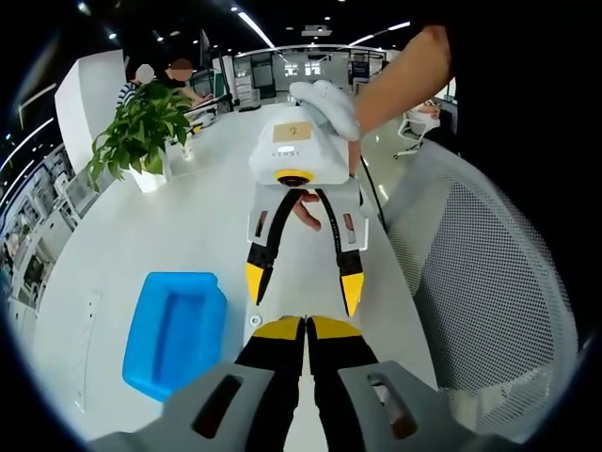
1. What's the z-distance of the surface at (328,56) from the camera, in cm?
Roughly 383.7 centimeters.
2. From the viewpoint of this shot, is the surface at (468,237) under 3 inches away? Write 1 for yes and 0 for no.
0
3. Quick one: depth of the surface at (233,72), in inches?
Roughly 160.9 inches.
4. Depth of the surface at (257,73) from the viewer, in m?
Roughly 4.210 meters.
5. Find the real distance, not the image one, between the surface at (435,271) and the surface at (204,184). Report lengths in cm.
Roughly 55.0 centimeters.
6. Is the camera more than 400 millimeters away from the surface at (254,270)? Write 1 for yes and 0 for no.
0
